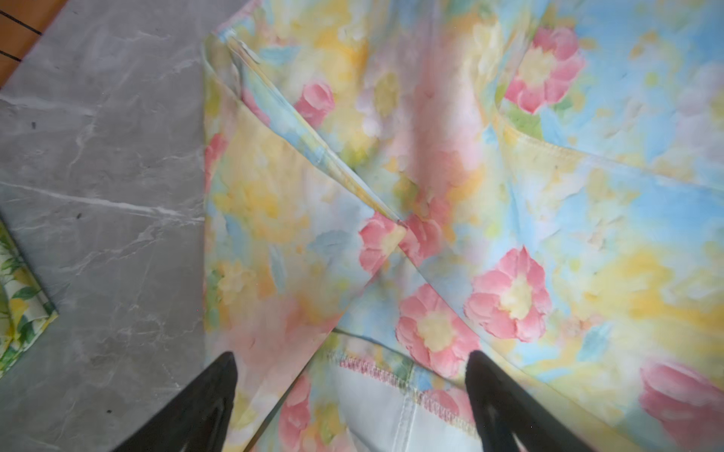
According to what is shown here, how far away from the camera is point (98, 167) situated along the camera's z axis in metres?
0.21

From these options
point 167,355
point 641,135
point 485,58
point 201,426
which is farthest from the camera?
point 167,355

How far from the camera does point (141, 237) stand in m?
0.20

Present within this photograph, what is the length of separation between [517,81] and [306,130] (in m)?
0.13

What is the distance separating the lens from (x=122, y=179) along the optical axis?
8.24 inches

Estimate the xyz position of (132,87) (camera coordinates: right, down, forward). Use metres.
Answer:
(-0.183, -0.105, 0.210)

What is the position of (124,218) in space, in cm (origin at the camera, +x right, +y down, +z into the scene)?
(-18.8, -0.2, 20.8)

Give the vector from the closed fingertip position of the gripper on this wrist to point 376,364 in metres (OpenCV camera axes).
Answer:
(0.016, 0.037, 0.072)

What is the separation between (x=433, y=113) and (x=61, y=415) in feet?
1.19

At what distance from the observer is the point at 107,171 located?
21.3 cm

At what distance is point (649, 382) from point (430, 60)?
7.81 inches

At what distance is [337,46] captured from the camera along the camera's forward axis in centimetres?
17.5

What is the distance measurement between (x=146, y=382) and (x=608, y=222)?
1.093 ft

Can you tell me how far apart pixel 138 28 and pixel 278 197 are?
0.20 metres

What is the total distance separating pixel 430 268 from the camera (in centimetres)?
14.5

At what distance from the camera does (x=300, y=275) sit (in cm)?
14.3

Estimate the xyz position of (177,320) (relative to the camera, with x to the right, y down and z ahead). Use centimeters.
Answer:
(-13.6, 7.1, 19.5)

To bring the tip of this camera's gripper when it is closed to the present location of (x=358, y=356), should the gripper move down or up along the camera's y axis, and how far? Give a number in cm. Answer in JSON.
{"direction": "down", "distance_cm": 3.3}

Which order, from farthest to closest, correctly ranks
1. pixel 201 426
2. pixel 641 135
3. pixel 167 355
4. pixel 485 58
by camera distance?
pixel 167 355 > pixel 641 135 > pixel 485 58 > pixel 201 426

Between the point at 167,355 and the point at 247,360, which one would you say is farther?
the point at 167,355

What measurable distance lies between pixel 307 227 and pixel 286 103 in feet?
0.23

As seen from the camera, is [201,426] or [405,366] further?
[405,366]

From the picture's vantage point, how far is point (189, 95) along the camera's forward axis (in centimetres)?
19.9

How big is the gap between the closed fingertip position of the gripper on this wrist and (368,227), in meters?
0.06

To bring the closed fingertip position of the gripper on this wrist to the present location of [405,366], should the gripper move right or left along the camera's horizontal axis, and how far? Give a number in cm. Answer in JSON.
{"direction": "right", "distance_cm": 3.4}

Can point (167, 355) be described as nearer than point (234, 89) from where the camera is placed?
No

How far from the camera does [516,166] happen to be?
15.3 cm
